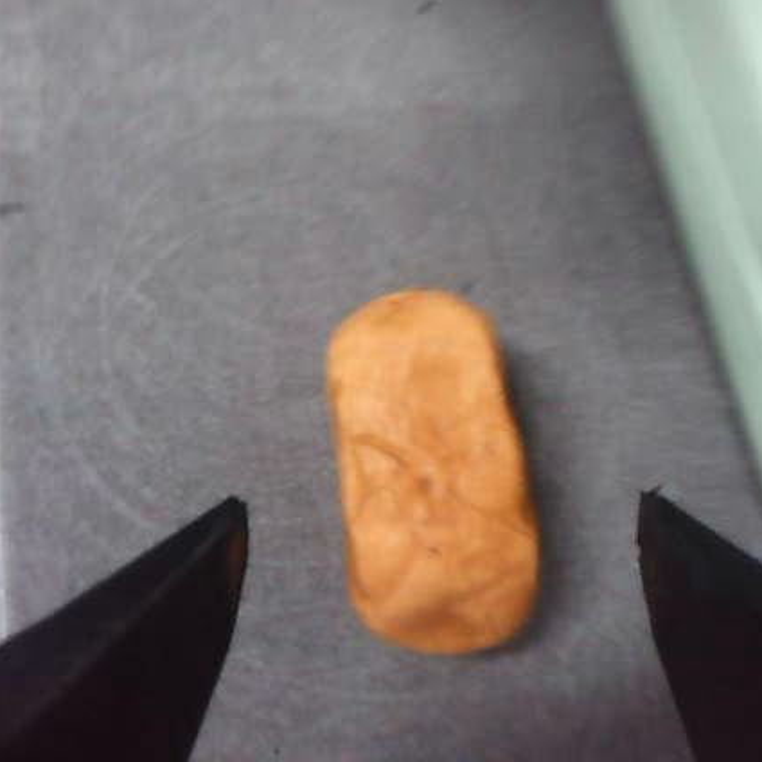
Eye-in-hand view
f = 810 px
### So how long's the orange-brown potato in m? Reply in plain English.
Judging from the image, the orange-brown potato is about 0.090 m long.

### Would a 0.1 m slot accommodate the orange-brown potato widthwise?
Yes

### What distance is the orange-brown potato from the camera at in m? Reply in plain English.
The estimated depth of the orange-brown potato from the camera is 0.191 m.

